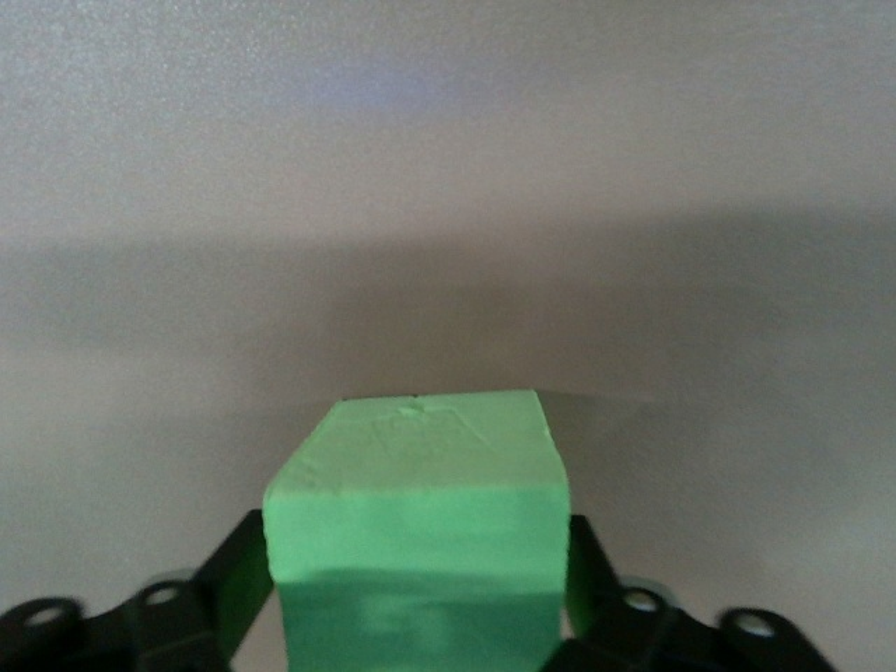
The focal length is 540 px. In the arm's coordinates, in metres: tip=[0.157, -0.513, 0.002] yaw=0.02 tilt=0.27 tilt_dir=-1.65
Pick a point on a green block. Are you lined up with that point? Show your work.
Green block: at (417, 520)
Spot straight below the gripper: (421, 520)
Offset right in the image: about 0.006 m
Offset up in the image: about 0.048 m
Image right, in the arm's axes = (cos(yaw), sin(yaw)) = (cos(0.02), sin(0.02)) = (1.000, 0.020)
Image up, in the arm's axes = (-sin(yaw), cos(yaw)) = (-0.020, 1.000)
Move = offset right * image right + offset up * image up = 0.006 * (1.000, 0.020) + 0.048 * (-0.020, 1.000) = (0.005, 0.048) m
New position = tip + move = (0.157, -0.513) + (0.005, 0.048) = (0.162, -0.465) m
Length of the move = sqrt(0.005^2 + 0.048^2) = 0.048 m
Lined up (within 0.02 m)? 0.048 >= 0.02, so no
